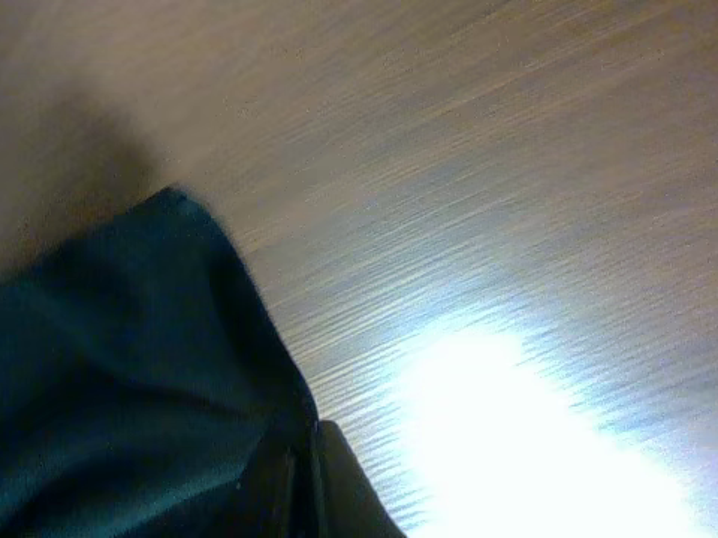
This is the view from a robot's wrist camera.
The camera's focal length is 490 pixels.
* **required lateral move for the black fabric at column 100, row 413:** left
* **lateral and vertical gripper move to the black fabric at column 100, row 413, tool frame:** left: 66 mm / down: 39 mm
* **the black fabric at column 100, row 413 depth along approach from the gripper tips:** 53 mm
